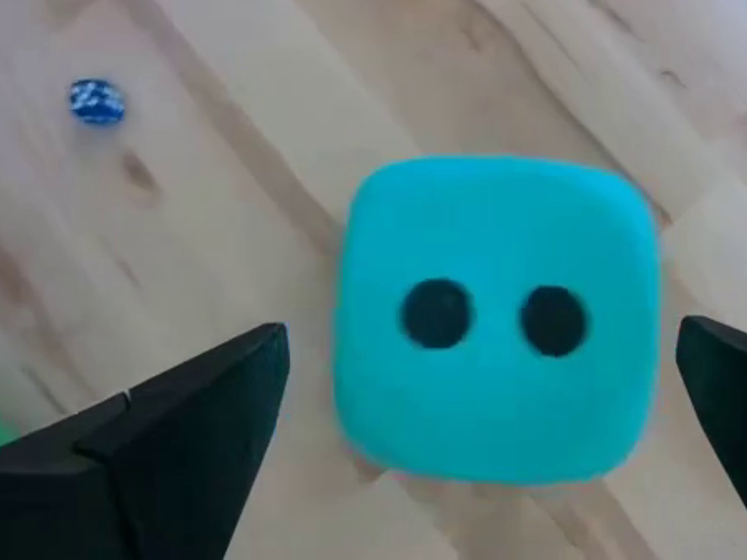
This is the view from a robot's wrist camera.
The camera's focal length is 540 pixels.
Measured across, the teal die at (499, 312) comes to 7.7 cm.
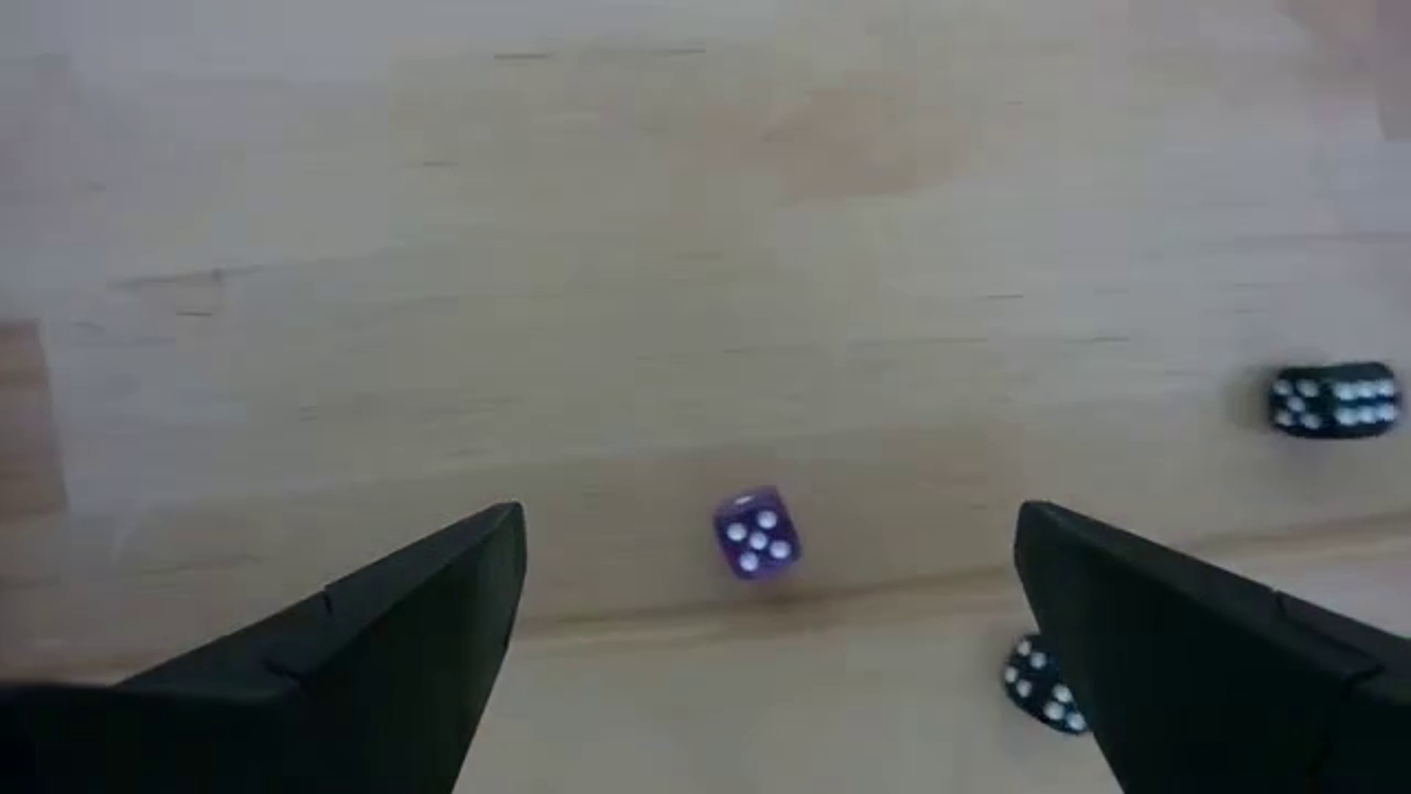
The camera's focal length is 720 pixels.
Measured across, the small purple die at (757, 532) comes to 1.4 cm.
